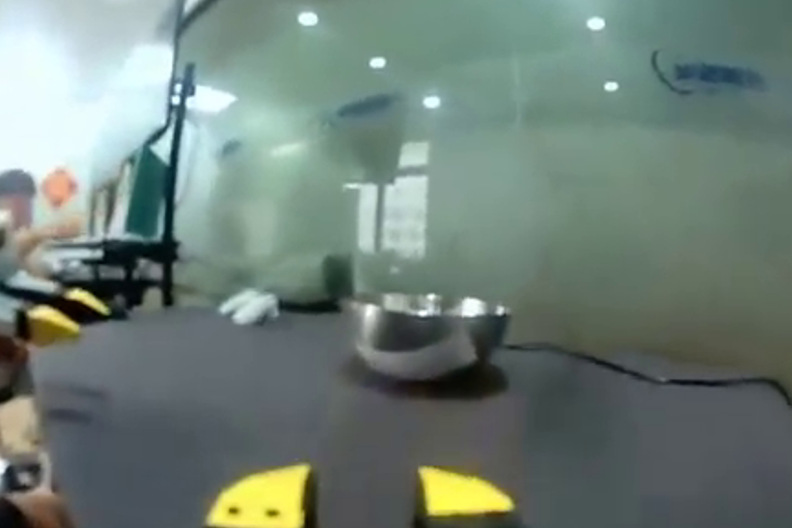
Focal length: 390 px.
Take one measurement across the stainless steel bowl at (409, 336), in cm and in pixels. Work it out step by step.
Actual size ≈ 15.8 cm
Opposite edges: (354, 337), (503, 337)
Apparent size = 503 - 354 = 149 px
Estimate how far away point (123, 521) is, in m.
0.152
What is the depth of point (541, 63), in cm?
61.5
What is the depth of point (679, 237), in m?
0.487
